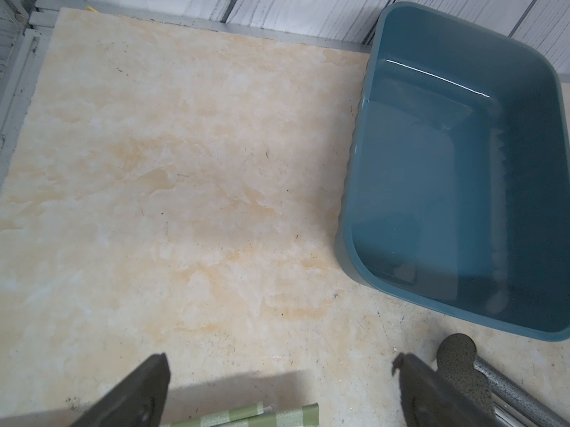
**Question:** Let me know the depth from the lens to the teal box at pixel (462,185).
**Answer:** I'd estimate 13.1 inches.

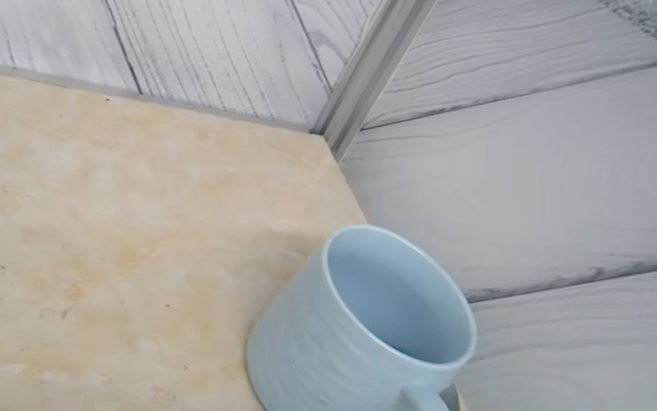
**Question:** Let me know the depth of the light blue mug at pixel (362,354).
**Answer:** I'd estimate 10.9 inches.

